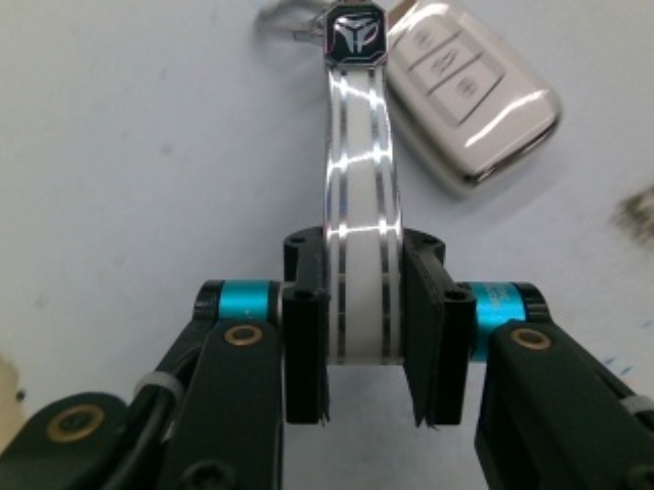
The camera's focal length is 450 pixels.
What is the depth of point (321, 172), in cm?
14.7
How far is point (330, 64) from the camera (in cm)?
10.1
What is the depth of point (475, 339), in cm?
7.3
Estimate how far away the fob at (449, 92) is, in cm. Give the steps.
Physical size ≈ 4.3 cm
Edges: (405, 137), (502, 40)
Apparent size = sqrt((502 - 405)^2 + (137 - 40)^2) = 137 px
Distance = focal length * physical size / apparent size = 450 * 4.3 / 137 = 14.1 cm
